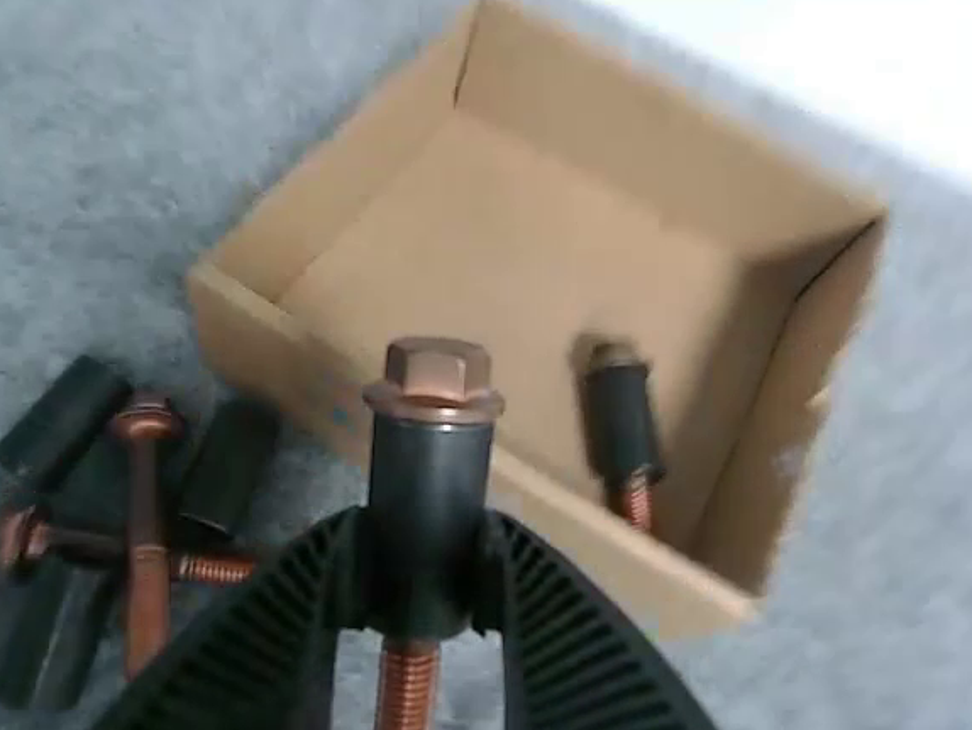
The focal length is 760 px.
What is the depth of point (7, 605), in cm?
18.8
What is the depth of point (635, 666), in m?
0.090
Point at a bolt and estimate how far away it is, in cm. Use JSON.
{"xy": [146, 422], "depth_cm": 20.2}
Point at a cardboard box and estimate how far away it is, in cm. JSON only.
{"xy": [522, 199], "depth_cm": 28.0}
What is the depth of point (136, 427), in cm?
20.1
